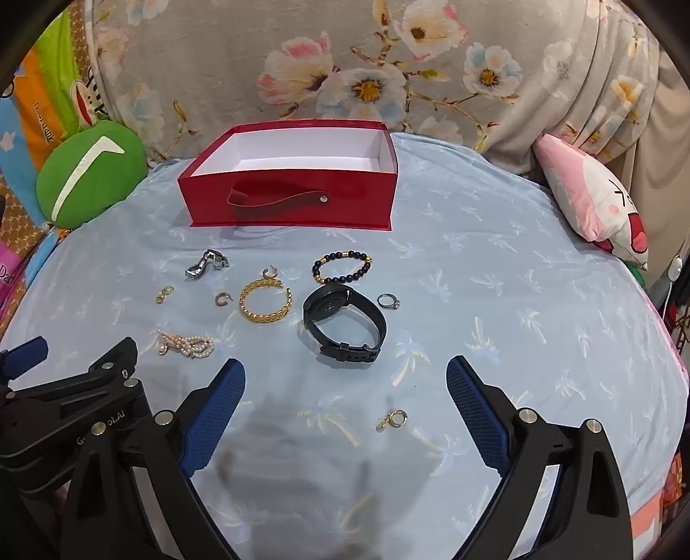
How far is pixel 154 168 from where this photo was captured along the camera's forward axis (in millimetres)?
576

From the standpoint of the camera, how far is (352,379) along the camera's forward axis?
0.225 m

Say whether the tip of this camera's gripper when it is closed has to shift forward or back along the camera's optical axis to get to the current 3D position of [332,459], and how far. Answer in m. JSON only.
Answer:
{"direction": "forward", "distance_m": 0.046}

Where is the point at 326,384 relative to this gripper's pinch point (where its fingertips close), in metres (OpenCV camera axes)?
(-0.019, 0.046, 0.092)

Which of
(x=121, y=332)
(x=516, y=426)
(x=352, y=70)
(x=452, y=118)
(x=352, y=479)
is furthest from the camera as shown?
(x=452, y=118)

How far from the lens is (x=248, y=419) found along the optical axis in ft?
0.634

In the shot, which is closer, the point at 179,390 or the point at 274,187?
the point at 179,390

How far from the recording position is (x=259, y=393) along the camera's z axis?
0.211 m

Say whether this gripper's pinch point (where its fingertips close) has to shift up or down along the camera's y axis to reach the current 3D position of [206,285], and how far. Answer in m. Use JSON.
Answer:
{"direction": "up", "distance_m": 0.041}

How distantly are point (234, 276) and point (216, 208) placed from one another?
0.138 m

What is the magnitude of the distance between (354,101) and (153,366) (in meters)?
0.654

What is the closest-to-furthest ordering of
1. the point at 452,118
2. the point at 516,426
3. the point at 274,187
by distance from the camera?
the point at 516,426 < the point at 274,187 < the point at 452,118

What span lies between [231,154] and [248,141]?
4.8cm

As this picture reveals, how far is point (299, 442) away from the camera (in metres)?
0.184

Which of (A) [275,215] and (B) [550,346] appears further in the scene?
(A) [275,215]

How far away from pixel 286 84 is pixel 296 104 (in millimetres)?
62

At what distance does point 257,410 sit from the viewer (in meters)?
0.200

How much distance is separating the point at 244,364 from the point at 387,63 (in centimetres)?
64.2

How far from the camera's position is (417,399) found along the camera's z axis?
0.699ft

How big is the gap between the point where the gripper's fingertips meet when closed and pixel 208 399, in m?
0.071

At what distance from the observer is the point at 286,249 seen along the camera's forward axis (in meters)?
0.346

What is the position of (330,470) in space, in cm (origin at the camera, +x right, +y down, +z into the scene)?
(-1.3, 13.7, 16.9)

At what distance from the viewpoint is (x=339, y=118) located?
1.868ft

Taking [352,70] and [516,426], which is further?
[352,70]

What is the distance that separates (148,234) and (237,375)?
0.428 metres

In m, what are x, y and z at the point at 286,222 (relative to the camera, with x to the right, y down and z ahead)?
(-0.090, -0.101, 0.385)

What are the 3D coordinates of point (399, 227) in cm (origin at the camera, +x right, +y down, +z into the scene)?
(8.0, -9.4, 39.4)
